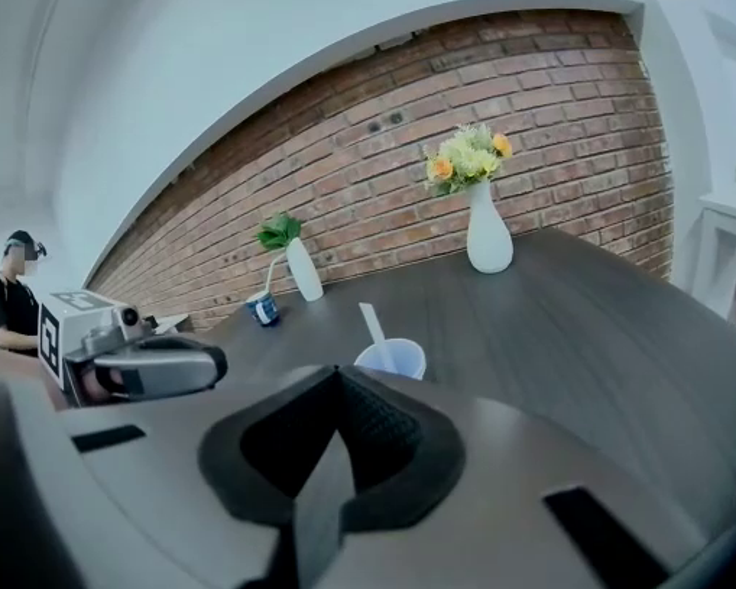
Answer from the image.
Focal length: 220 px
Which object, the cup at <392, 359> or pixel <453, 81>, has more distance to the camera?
pixel <453, 81>
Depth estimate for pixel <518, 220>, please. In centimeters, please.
59.4 centimeters
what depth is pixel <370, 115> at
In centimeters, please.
52.4 centimeters
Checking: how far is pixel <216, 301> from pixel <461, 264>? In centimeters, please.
113.8 centimeters
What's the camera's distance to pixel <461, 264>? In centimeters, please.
58.0 centimeters
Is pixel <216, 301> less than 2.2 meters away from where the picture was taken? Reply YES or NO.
YES
